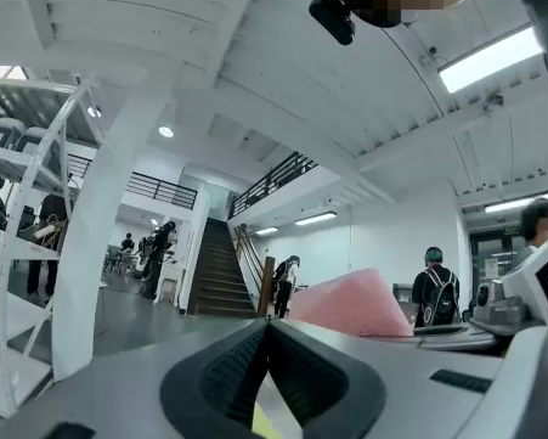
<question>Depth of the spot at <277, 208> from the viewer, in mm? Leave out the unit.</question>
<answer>4043</answer>
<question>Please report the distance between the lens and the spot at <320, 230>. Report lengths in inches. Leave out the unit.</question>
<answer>166.6</answer>
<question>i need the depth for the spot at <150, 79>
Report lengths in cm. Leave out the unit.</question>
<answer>116.5</answer>
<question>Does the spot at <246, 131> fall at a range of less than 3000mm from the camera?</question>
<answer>no</answer>
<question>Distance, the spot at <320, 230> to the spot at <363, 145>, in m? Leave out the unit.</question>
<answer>2.443</answer>
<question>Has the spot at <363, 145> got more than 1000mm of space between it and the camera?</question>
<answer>yes</answer>
